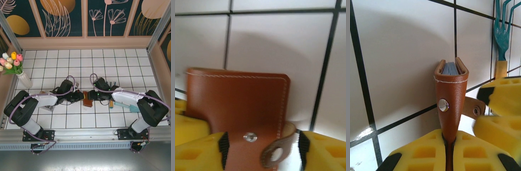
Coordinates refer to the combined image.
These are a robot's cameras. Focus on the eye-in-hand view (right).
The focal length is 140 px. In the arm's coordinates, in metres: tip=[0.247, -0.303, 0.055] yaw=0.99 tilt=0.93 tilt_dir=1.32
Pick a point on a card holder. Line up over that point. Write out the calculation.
Card holder: pixel (450, 92)
Where the gripper would land: (407, 119)
Error right in the picture ≈ -0.016 m, ignoring height (the point only appears right of the landing spot because of the viewpoint)
Error up in the picture ≈ 0.036 m
Picture right, in the arm's axes = (cos(yaw), sin(yaw)) = (cos(0.99), sin(0.99)) = (0.549, 0.836)
Picture up, in the arm's axes = (-sin(yaw), cos(yaw)) = (-0.836, 0.549)
Move = error right × picture right + error up × picture up = -0.016 × (0.549, 0.836) + 0.036 × (-0.836, 0.549) = (-0.039, 0.006) m
Goal = tip + move = (0.247, -0.303) + (-0.039, 0.006) = (0.208, -0.297) m
Distance to move = √((-0.039)² + 0.006²) = 0.039 m
Lined up already (within 0.02 m)? 0.039 ≥ 0.02, so no
